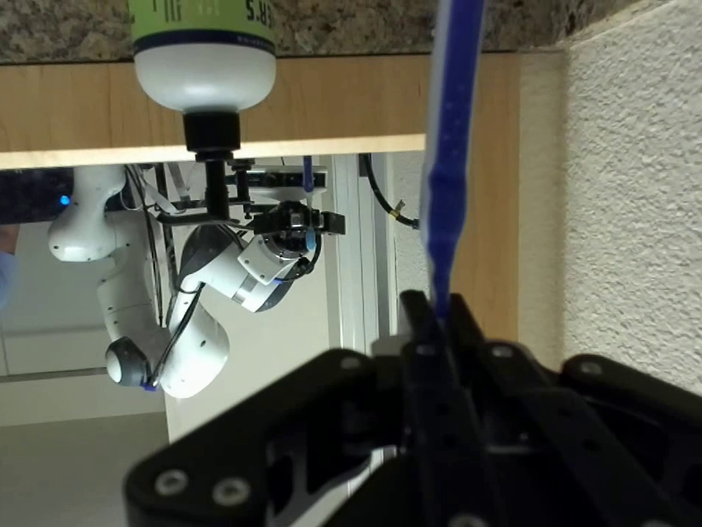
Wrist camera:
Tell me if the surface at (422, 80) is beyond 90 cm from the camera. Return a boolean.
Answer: False
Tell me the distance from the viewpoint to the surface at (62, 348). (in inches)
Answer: The depth is 124.9 in.
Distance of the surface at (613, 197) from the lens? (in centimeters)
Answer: 35.8 cm from the camera.
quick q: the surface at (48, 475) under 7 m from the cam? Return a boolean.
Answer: True
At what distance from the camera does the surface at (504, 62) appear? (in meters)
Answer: Its depth is about 0.391 m.
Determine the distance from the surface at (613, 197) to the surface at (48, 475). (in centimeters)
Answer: approx 323.8 cm
